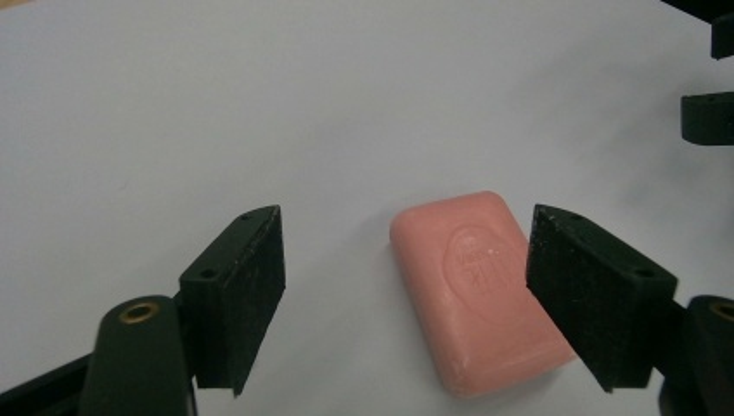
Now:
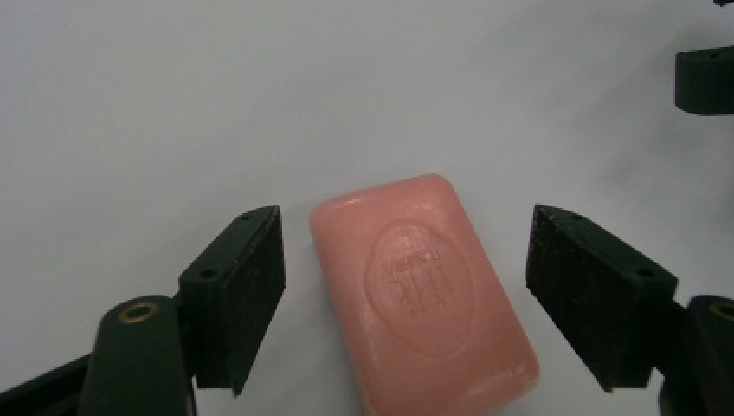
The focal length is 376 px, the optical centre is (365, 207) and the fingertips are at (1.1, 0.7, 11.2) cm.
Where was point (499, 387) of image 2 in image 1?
[553, 350]
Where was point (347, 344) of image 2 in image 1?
[427, 318]
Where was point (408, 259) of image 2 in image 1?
[475, 253]
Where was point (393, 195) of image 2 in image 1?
[460, 205]
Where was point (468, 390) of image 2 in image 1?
[529, 352]
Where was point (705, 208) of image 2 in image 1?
[710, 225]
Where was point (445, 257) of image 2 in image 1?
[504, 252]
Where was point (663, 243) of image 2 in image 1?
[675, 253]
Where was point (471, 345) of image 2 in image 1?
[529, 318]
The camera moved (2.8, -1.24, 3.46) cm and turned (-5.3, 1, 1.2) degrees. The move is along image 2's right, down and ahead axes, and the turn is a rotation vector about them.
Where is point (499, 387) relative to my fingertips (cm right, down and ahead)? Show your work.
In image 1: (553, 350)
Lens distortion: small
Without the rotation = (553, 350) rotated by (5.3, -1, -1.2) degrees = (542, 307)
Disparity in y = 307 - 387 = -80 px
Pixels from centre = 307 - 207 = 100 px
Depth = (focal length * move down - pixels from centre * move ahead) / disparity = (376 * (-1.24) - 100 * 3.46) / (-80) = (-466.24 - 346) / (-80) = -812.24 / (-80) = 10.2 cm
Right of the camera = (x - centre x) * depth / focal length = (499 - 365) * 10.2 / 376 = 3.6 cm
Down from the camera = (y - centre y) * depth / focal length = (387 - 207) * 10.2 / 376 = 4.9 cm
Offset = (right, down, depth) - fingertips = (3.6, 4.9, 10.2) - (1.1, 0.7, 11.2) = (2.5, 4.2, -1.0) cm
If I closed now, would that point be between the fingertips? no
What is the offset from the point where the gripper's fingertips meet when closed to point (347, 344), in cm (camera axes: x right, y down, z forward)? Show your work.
In image 1: (427, 318)
Lens distortion: small
Without the rotation = (427, 318) rotated by (5.3, -1, -1.2) degrees = (421, 280)
Disparity in x = 421 - 347 = 74 px
Pixels from centre = 421 - 365 = 56 px
Depth = (focal length * move right - pixels from centre * move ahead) / disparity = (376 * 2.8 - 56 * 3.46) / 74 = (1052.8 - 193.76) / 74 = 859.04 / 74 = 11.6 cm
Right of the camera = (x - centre x) * depth / focal length = (347 - 365) * 11.6 / 376 = -0.6 cm
Down from the camera = (y - centre y) * depth / focal length = (344 - 207) * 11.6 / 376 = 4.2 cm
Offset = (right, down, depth) - fingertips = (-0.6, 4.2, 11.6) - (1.1, 0.7, 11.2) = (-1.7, 3.5, 0.4) cm
If I closed now, would that point be between the fingertips? no
